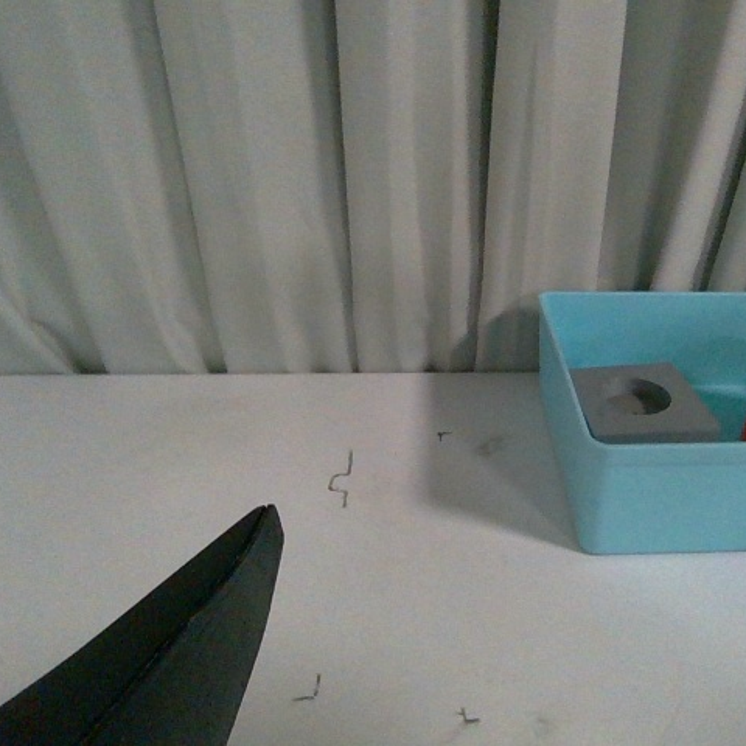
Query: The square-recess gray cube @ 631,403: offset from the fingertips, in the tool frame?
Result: You'd move 12.0 cm right, 18.2 cm down and 32.6 cm forward.
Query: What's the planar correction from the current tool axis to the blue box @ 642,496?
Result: To center the blue box @ 642,496 on the tool axis, the gripper moves 10.7 cm right and 19.5 cm down.
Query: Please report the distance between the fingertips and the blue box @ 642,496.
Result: 32.2 cm, roughly.
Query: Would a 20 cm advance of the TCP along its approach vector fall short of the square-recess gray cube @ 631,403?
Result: Yes
